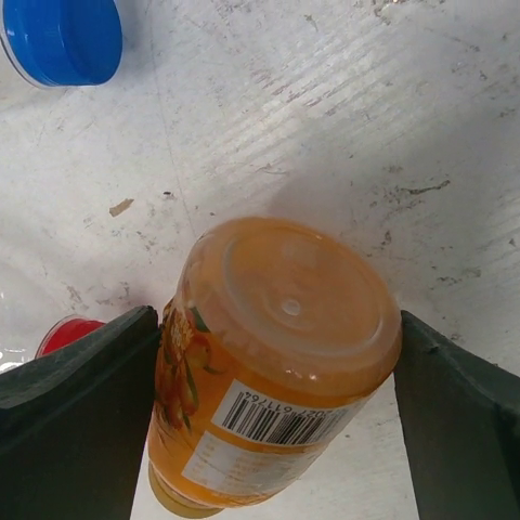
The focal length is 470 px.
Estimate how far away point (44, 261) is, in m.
0.200
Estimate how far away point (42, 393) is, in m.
0.080
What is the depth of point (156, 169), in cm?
16.9
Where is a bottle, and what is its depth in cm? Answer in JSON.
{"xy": [281, 347], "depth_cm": 10.8}
